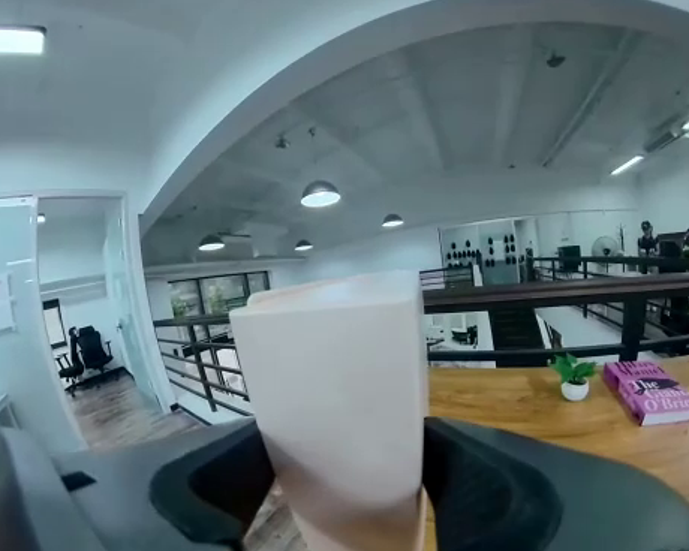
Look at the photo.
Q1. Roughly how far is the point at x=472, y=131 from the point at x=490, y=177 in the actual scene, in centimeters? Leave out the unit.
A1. 185.5

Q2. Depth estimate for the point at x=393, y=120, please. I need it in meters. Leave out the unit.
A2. 3.358

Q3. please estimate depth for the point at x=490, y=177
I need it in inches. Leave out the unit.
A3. 196.3

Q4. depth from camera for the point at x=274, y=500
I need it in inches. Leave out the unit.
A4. 33.2

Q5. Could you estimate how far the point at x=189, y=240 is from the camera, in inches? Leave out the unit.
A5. 187.9

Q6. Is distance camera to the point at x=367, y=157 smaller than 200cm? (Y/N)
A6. N

